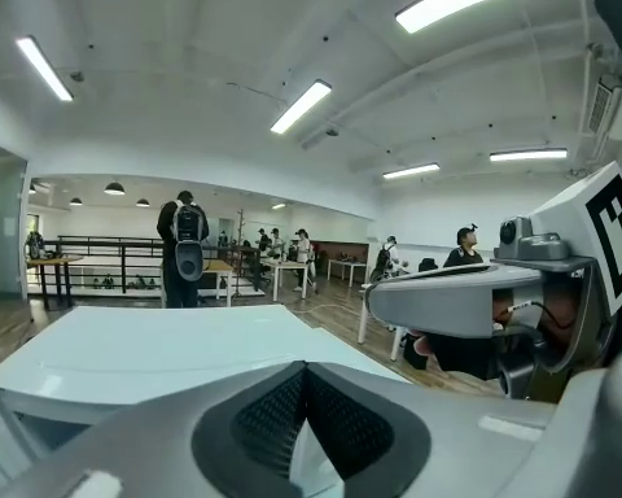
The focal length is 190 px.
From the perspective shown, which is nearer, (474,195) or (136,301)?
(136,301)

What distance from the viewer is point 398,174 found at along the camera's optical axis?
3.957m

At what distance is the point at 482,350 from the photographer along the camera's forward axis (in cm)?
8.3

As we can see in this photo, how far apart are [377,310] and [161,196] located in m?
4.737

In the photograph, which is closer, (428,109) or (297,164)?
(428,109)

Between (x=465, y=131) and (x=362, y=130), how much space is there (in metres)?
1.879

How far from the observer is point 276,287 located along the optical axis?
369.2 cm

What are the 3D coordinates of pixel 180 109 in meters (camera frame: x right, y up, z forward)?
(-2.262, 2.520, 2.707)

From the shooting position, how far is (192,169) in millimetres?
3067

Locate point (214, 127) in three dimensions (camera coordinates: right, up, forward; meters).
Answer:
(-1.749, 2.266, 3.114)

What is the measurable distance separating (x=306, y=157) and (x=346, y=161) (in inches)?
45.89

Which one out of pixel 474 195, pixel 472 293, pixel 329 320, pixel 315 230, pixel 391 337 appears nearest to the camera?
pixel 472 293

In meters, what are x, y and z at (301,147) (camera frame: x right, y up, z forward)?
(-0.210, 2.286, 4.161)

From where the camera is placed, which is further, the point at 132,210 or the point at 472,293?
the point at 132,210

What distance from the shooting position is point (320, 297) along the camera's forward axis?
13.347 ft

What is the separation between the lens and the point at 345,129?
133.69 inches

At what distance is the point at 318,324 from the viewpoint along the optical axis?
8.887 ft

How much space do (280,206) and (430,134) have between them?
3822 mm

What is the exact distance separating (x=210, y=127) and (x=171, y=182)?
121.3 centimetres

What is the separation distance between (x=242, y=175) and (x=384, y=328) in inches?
144.68

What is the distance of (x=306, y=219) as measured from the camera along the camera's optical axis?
18.395ft

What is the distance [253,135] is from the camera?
3.545 metres

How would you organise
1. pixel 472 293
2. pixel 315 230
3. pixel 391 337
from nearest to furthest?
pixel 472 293
pixel 391 337
pixel 315 230
